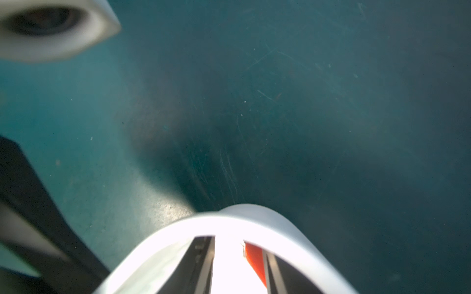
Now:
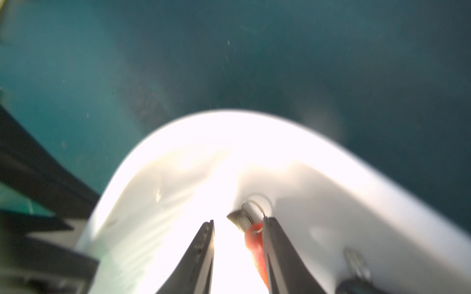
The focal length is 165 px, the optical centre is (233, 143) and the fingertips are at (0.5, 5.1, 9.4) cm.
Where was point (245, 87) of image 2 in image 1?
[256, 144]
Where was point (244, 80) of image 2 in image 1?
[256, 138]
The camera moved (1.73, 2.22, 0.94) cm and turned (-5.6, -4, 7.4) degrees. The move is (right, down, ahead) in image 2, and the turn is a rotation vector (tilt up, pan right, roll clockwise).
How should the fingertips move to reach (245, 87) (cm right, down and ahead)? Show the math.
Same point in image 1: (256, 144)
Lens distortion: small, but non-square pixels can throw off triangulation
Estimated depth ≈ 11.0 cm
Right of the camera ≈ 0.8 cm
Down from the camera ≈ -3.5 cm
Offset = (right, down, depth) - fingertips = (0.8, -3.5, 11.0) - (0.5, 5.1, 9.4) = (0.3, -8.6, 1.6) cm
Between the fingers? no
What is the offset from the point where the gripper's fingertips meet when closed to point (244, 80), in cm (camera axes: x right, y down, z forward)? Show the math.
Same point in image 1: (256, 138)
Lens distortion: small, but non-square pixels can throw off triangulation
Estimated depth ≈ 11.1 cm
Right of the camera ≈ 0.7 cm
Down from the camera ≈ -4.0 cm
Offset = (right, down, depth) - fingertips = (0.7, -4.0, 11.1) - (0.5, 5.1, 9.4) = (0.2, -9.1, 1.7) cm
Between the fingers? no
